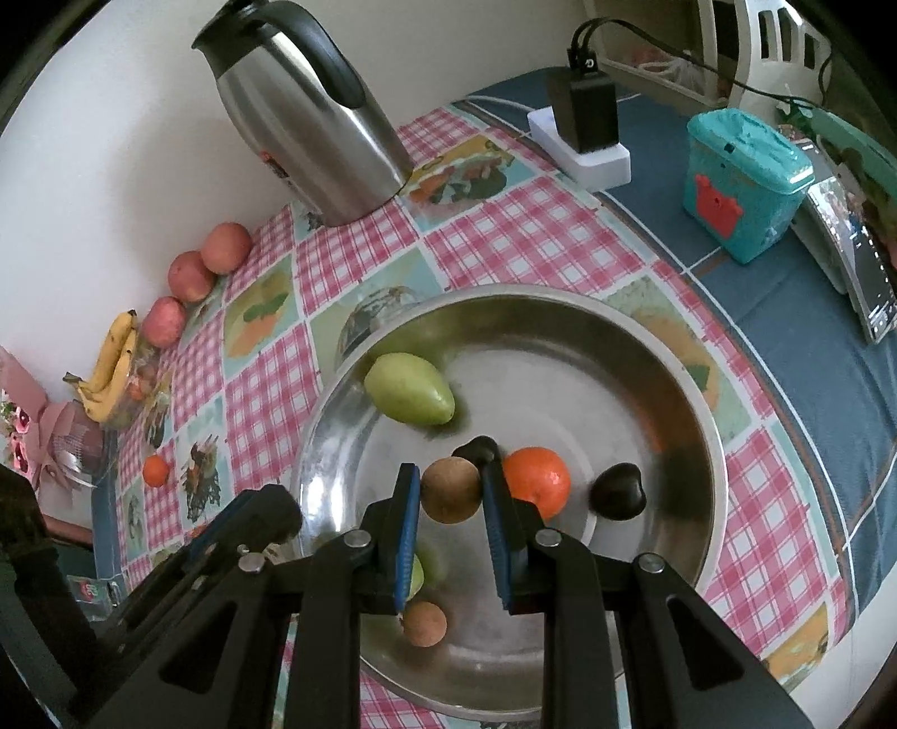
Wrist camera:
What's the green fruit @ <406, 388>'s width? 0.035m
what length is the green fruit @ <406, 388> 0.051m
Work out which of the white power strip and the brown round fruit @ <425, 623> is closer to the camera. The brown round fruit
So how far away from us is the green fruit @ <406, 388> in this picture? 0.178m
